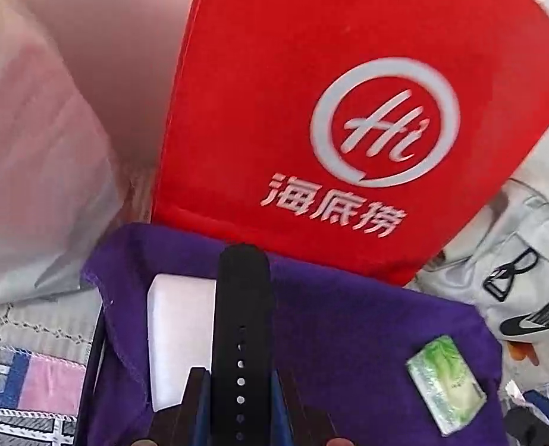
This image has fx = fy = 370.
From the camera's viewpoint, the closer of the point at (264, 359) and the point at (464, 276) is the point at (264, 359).
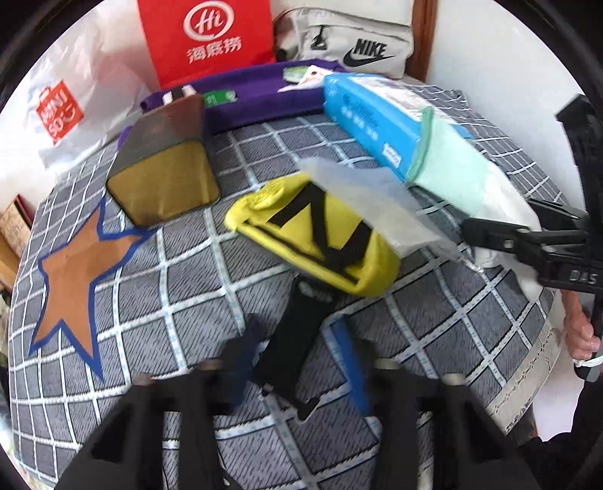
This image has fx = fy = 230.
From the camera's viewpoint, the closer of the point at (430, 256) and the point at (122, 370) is the point at (122, 370).
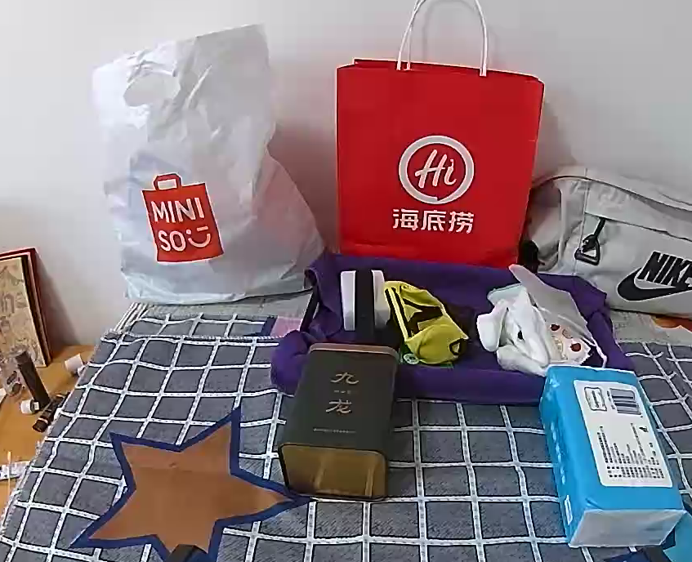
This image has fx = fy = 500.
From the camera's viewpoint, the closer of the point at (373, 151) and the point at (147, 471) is the point at (147, 471).
